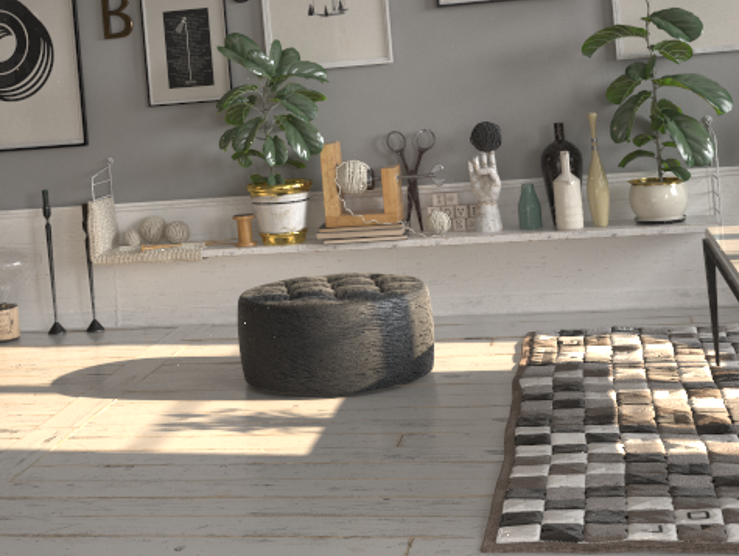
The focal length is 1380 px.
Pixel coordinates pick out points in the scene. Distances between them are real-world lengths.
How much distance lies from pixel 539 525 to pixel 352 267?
306 cm

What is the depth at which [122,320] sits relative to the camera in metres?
6.64

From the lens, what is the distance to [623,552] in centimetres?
337

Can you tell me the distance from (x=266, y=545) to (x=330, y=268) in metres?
3.02

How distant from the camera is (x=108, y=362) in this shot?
585 centimetres

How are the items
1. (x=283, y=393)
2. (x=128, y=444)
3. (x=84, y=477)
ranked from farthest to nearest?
(x=283, y=393) > (x=128, y=444) > (x=84, y=477)

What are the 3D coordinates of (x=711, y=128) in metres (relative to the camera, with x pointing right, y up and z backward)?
(1.47, 0.65, -6.11)

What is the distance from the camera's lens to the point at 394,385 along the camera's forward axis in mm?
5024

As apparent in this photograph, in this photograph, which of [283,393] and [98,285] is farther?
[98,285]

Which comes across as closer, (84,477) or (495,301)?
(84,477)

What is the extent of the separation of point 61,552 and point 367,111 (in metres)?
3.21

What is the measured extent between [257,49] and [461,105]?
0.97 metres

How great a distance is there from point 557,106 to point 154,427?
249cm

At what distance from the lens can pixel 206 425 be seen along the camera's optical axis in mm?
4712

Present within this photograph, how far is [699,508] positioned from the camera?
356cm

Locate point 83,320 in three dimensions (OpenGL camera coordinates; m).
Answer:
(-1.39, -0.21, -6.67)

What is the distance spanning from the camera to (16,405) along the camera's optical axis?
5166 millimetres

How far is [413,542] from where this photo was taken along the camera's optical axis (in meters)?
3.50

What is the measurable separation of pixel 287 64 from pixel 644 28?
1.56 m

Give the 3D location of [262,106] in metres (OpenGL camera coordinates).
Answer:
(-0.50, 0.79, -6.38)

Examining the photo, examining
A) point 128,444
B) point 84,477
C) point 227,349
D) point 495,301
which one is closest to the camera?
point 84,477

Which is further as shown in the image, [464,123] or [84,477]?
[464,123]

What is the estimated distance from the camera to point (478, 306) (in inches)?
251
